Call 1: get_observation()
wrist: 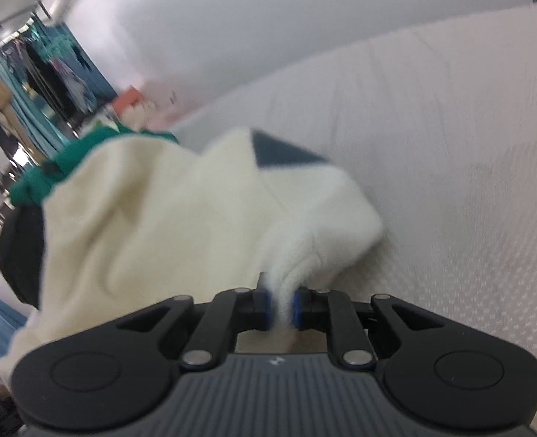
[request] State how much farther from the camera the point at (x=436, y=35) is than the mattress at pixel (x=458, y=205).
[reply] 0.197 m
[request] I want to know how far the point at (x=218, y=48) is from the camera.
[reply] 1.463 m
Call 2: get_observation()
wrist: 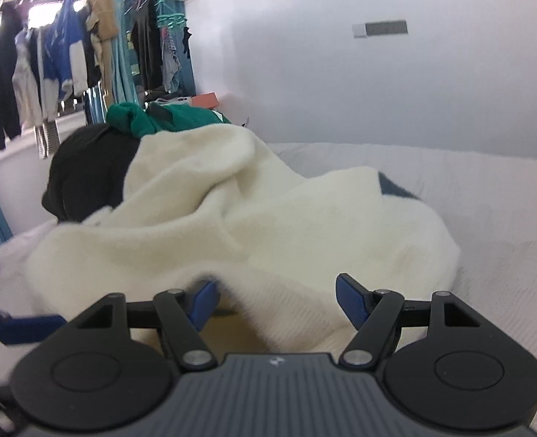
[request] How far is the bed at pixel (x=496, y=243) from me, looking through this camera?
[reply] 0.251 m
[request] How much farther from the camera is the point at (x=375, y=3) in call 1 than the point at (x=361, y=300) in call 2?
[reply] 0.878 m
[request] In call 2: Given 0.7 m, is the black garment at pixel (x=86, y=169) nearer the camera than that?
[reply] yes
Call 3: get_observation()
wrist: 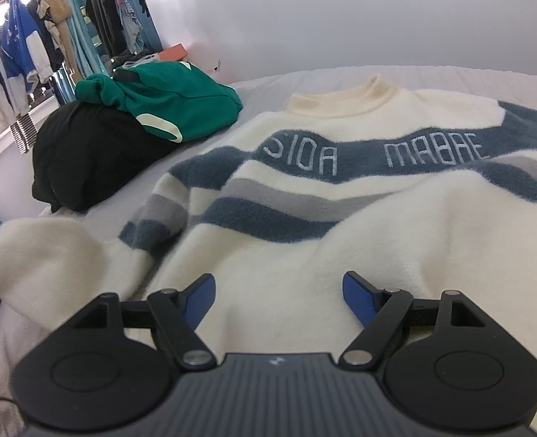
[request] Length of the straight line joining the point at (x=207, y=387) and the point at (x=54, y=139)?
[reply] 0.668 m
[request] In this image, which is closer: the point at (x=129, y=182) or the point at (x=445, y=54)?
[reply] the point at (x=129, y=182)
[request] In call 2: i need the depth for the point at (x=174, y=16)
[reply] 1.612 m
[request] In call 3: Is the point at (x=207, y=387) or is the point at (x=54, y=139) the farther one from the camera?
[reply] the point at (x=54, y=139)
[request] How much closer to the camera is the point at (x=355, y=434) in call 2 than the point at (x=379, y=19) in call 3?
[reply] 1.111 m
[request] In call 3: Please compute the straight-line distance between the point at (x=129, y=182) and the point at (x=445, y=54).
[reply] 1.613 m
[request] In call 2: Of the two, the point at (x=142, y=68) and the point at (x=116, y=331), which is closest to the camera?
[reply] the point at (x=116, y=331)
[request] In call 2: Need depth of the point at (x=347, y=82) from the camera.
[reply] 1.517 m
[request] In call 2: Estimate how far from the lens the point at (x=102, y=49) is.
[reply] 1.290 m
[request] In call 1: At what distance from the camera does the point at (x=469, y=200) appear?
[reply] 0.154 m
